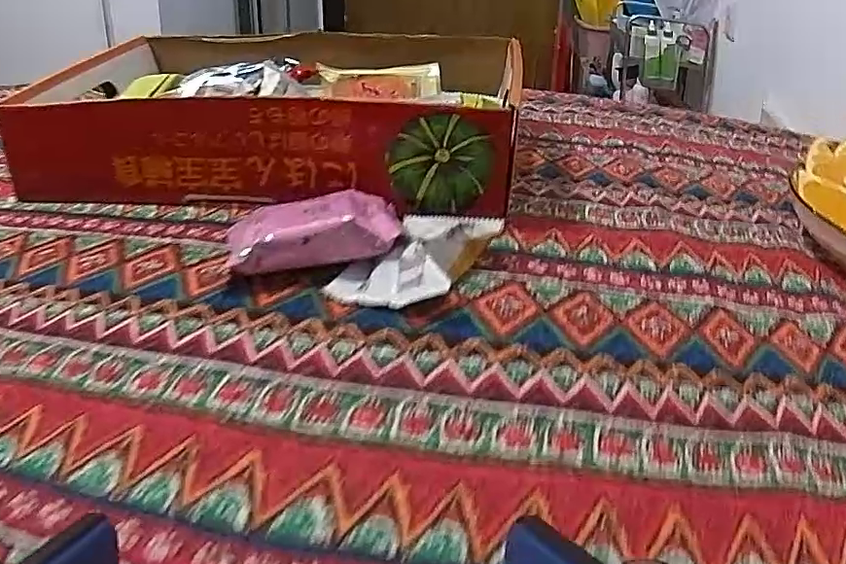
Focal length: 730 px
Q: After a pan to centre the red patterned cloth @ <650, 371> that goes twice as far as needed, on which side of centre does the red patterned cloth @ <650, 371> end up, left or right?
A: left
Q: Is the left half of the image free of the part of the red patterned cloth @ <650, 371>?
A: yes
